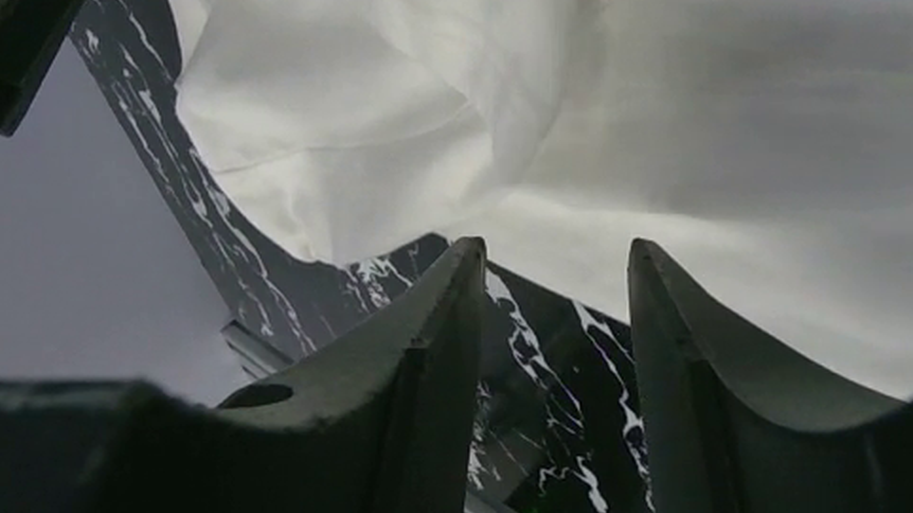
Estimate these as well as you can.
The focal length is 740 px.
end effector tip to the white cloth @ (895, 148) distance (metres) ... 0.066
